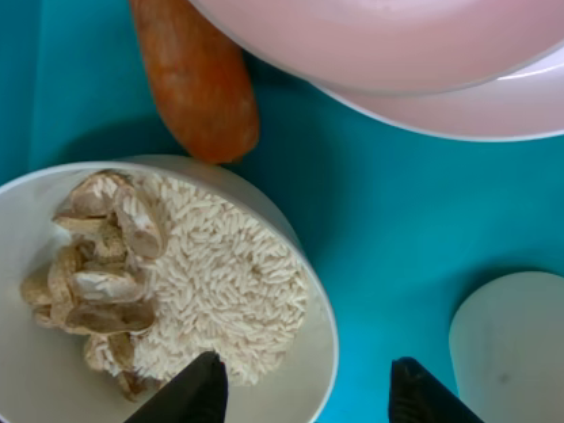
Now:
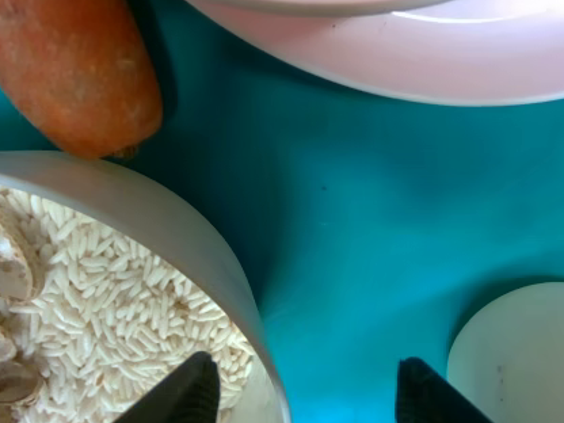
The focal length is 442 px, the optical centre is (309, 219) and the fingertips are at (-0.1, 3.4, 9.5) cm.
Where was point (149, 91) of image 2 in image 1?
[254, 121]
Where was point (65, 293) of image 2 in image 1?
[177, 256]
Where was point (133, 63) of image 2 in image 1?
[248, 103]
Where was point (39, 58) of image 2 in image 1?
[196, 102]
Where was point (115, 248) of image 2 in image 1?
[215, 226]
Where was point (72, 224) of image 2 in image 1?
[187, 207]
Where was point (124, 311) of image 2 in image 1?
[217, 271]
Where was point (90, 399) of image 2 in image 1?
[185, 335]
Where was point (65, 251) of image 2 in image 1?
[180, 226]
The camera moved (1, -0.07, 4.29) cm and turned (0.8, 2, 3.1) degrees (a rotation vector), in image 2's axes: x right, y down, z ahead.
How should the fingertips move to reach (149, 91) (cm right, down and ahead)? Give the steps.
Match in image 1: (254, 121)
Lens distortion: small
Corrected for the turn = (254, 121) rotated by (-0.8, -2, -3.1) degrees = (233, 131)
Shift in x = 233 − 149 = 84 px
Pixels from centre = 233 − 309 = -76 px
Depth = (focal length × move right − pixels from centre × move ahead) / shift = (442 × 1 − (-76) × 4.29) / 84 = (442 − (-326.04)) / 84 = 768.04 / 84 = 9.1 cm
Right of the camera = (x − centre x) × depth / focal length = (149 − 309) × 9.1 / 442 = -3.3 cm
Down from the camera = (y − centre y) × depth / focal length = (91 − 219) × 9.1 / 442 = -2.6 cm
Offset = (right, down, depth) − fingertips = (-3.3, -2.6, 9.1) − (-0.1, 3.4, 9.5) = (-3.2, -6.0, -0.4) cm
Is that point where the fingertips would close? no
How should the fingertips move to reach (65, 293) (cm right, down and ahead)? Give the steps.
Match in image 1: (177, 256)
Lens distortion: small
Corrected for the turn = (177, 256) rotated by (-0.8, -2, -3.1) degrees = (162, 270)
Shift in x = 162 − 65 = 97 px
Pixels from centre = 162 − 309 = -147 px
Depth = (focal length × move right − pixels from centre × move ahead) / shift = (442 × 1 − (-147) × 4.29) / 97 = (442 − (-630.63)) / 97 = 1072.63 / 97 = 11.1 cm
Right of the camera = (x − centre x) × depth / focal length = (65 − 309) × 11.1 / 442 = -6.1 cm
Down from the camera = (y − centre y) × depth / focal length = (293 − 219) × 11.1 / 442 = 1.9 cm
Offset = (right, down, depth) − fingertips = (-6.1, 1.9, 11.1) − (-0.1, 3.4, 9.5) = (-6.0, -1.5, 1.6) cm
Is that point where the fingertips would close? no
